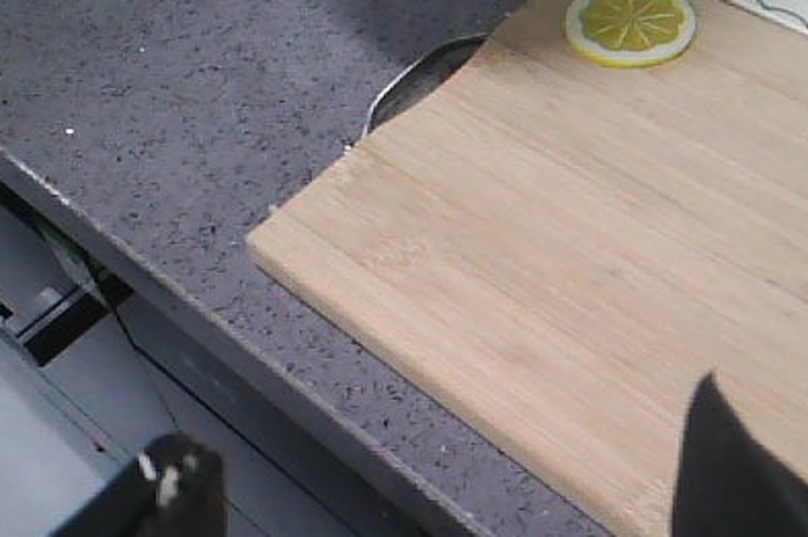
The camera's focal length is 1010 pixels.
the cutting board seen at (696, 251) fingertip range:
0.286 m
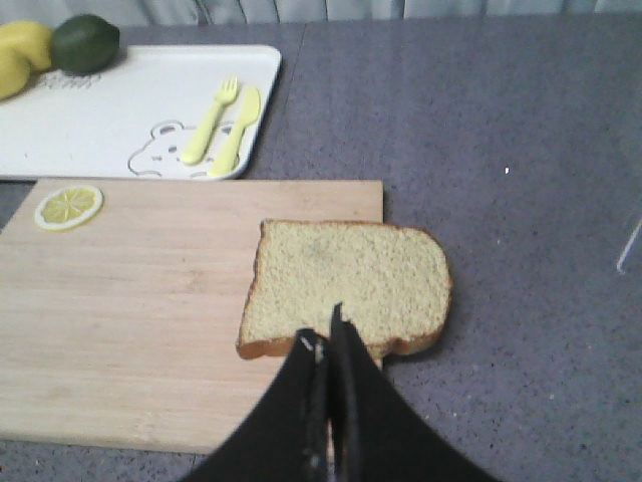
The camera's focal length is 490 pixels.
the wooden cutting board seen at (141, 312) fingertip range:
0.283 m
